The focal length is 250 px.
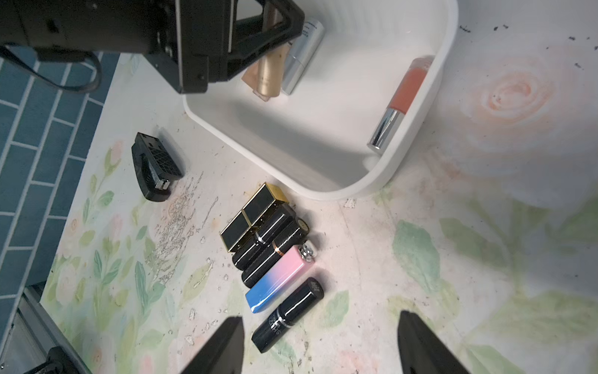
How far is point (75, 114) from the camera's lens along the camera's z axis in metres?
0.556

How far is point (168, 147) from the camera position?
0.387m

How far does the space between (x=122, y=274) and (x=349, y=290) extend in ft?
1.140

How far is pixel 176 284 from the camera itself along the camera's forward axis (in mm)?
321

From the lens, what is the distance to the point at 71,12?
0.118 metres

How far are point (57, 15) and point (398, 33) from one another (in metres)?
0.237

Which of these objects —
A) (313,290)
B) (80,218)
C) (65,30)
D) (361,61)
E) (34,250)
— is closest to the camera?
(65,30)

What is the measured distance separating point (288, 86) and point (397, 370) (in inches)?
10.28

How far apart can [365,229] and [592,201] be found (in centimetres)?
14.6

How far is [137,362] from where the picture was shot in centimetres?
33.2

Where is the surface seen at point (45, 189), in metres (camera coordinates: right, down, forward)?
(-0.508, 0.004, 0.538)

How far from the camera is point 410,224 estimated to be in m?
0.197

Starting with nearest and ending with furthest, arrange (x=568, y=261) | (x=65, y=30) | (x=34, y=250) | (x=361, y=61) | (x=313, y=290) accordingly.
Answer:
(x=65, y=30) < (x=568, y=261) < (x=313, y=290) < (x=361, y=61) < (x=34, y=250)

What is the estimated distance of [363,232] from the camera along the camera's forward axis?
8.47 inches

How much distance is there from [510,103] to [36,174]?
2.482ft

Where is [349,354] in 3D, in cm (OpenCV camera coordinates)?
(4.2, 12.6, 20.3)

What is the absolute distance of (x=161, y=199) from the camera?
0.355 metres

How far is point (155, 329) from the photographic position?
32.6 cm

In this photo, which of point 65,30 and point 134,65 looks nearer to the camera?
point 65,30

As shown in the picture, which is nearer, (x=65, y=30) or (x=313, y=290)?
(x=65, y=30)

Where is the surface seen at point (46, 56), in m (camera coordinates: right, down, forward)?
(-0.123, -0.060, 0.130)

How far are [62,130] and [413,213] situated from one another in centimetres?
68.4

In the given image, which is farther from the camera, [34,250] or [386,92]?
[34,250]
